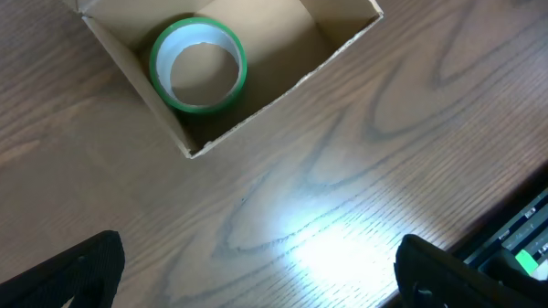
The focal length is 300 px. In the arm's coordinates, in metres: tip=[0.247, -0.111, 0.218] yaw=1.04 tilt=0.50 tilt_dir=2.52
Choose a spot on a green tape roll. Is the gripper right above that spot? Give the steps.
Green tape roll: at (194, 30)
Spot straight below the gripper: (245, 183)
Error right in the picture ≈ -0.052 m
Error up in the picture ≈ 0.149 m
Picture right, in the arm's axes = (cos(yaw), sin(yaw)) = (cos(1.04), sin(1.04)) = (0.506, 0.862)
Picture up, in the arm's axes = (-sin(yaw), cos(yaw)) = (-0.862, 0.506)
Move = error right · picture right + error up · picture up = -0.052 · (0.506, 0.862) + 0.149 · (-0.862, 0.506) = (-0.155, 0.031) m
Goal = tip + move = (0.247, -0.111) + (-0.155, 0.031) = (0.092, -0.080) m
Length of the move = √((-0.155)² + 0.031²) = 0.158 m
Lined up (within 0.02 m)? 0.158 ≥ 0.02, so no
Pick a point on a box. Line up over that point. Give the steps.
Box: at (297, 19)
Spot straight below the gripper: (245, 183)
Error right in the picture ≈ 0.055 m
Error up in the picture ≈ 0.181 m
Picture right, in the arm's axes = (cos(yaw), sin(yaw)) = (cos(1.04), sin(1.04)) = (0.506, 0.862)
Picture up, in the arm's axes = (-sin(yaw), cos(yaw)) = (-0.862, 0.506)
Move = error right · picture right + error up · picture up = 0.055 · (0.506, 0.862) + 0.181 · (-0.862, 0.506) = (-0.128, 0.139) m
Goal = tip + move = (0.247, -0.111) + (-0.128, 0.139) = (0.119, 0.028) m
Length of the move = √((-0.128)² + 0.139²) = 0.189 m
Already lined up (within 0.02 m)? 0.189 ≥ 0.02, so no
